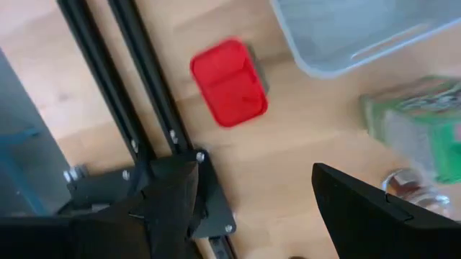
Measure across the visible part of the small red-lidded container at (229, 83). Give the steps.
True size ~ 6.6 cm
Edge pixels: (213, 46), (250, 120)
Apparent size = sqrt((250 - 213)**2 + (120 - 46)**2) = 83 px
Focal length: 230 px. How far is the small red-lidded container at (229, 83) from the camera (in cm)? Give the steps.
Distance from the camera = focal length * true size / apparent size = 230 * 6.6 / 83 = 18.3 cm
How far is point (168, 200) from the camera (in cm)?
7.2
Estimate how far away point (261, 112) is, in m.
0.191
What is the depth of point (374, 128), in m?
0.228
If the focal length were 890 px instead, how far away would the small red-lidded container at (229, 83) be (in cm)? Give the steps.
Distance from the camera = focal length * true size / apparent size = 890 * 6.6 / 83 = 70.8 cm
